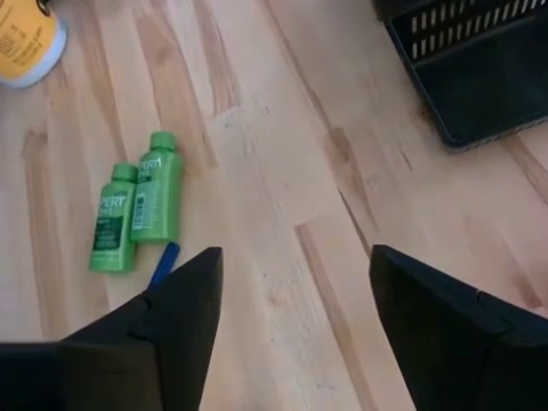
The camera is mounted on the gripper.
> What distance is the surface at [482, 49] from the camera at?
The range from the camera to the surface at [482, 49] is 0.288 m.
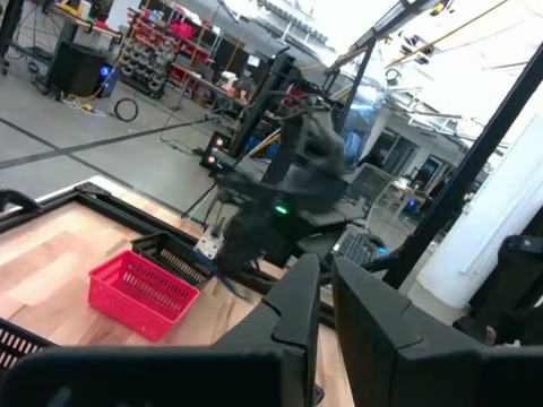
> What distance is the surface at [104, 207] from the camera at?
The range from the camera to the surface at [104, 207] is 0.689 m.
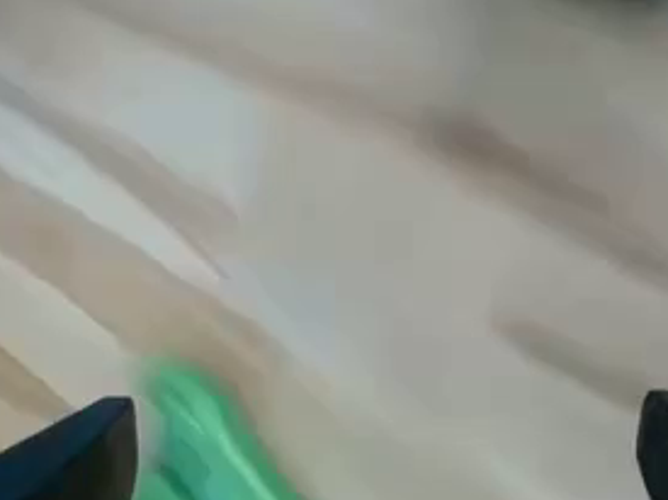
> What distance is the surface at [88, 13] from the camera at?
The range from the camera to the surface at [88, 13] is 0.428 m.
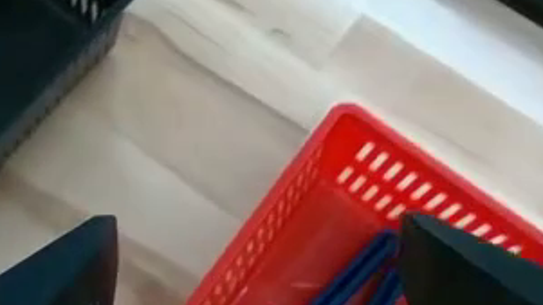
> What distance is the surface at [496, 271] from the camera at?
The range from the camera to the surface at [496, 271] is 0.087 m.
